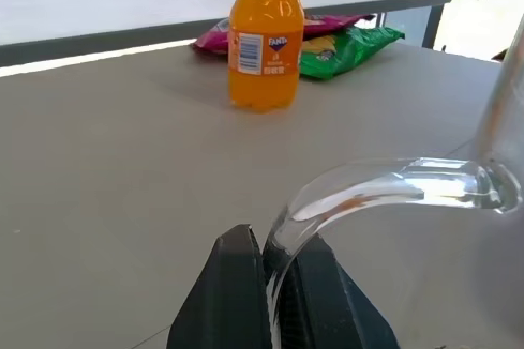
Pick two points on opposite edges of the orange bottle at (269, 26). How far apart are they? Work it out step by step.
Real size ≈ 6.2 cm
Edge pixels: (229, 24), (304, 29)
Size in pixels = √((304 − 229)² + (29 − 24)²) = 75 px
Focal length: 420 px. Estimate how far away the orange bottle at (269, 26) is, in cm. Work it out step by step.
Depth = focal length × real size / size in pixels = 420 × 6.2 / 75 = 34.7 cm
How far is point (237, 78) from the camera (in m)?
0.369
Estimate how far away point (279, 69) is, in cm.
35.5
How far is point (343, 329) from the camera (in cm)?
6.3
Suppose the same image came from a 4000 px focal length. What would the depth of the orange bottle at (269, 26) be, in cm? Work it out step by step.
Depth = focal length × real size / size in pixels = 4000 × 6.2 / 75 = 330.7 cm
